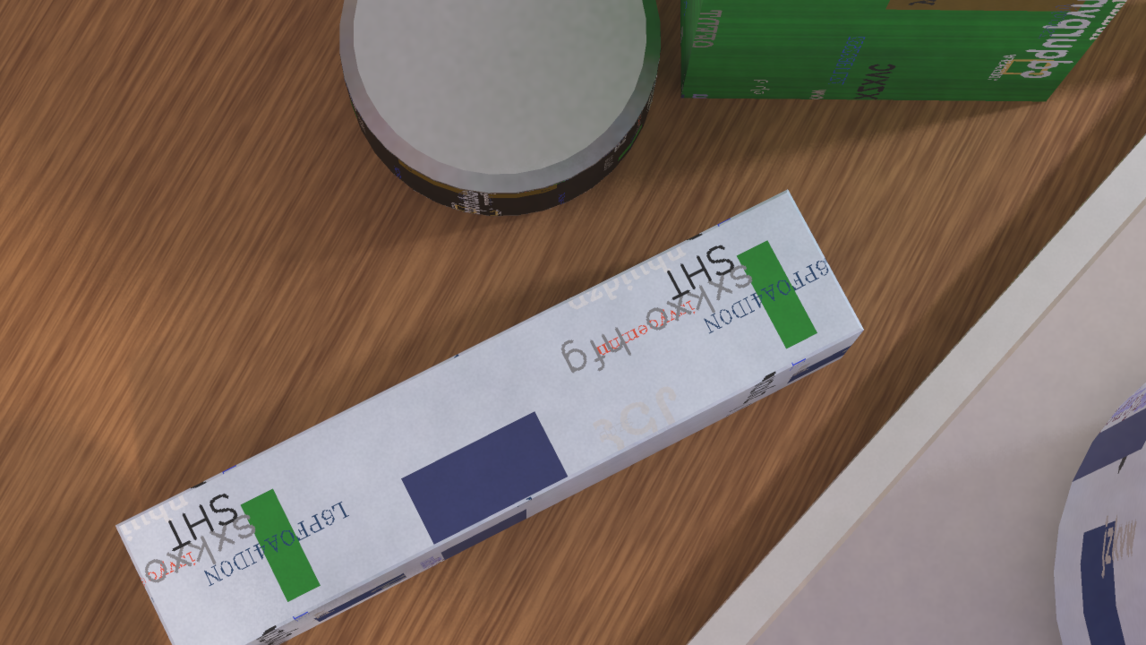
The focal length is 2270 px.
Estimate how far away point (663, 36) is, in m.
0.63
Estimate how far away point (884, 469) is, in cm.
59.5
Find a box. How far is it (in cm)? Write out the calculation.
Position in the image: (494, 434)
Opposite edges: (154, 606), (830, 268)
Span in the image = √((830 − 154)² + (606 − 268)²) = 756 px
Actual span ≈ 18.8 cm
Depth = focal length × actual span ÷ span in the image = 2270 × 18.8 ÷ 756 = 56.4 cm
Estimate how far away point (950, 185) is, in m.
0.63
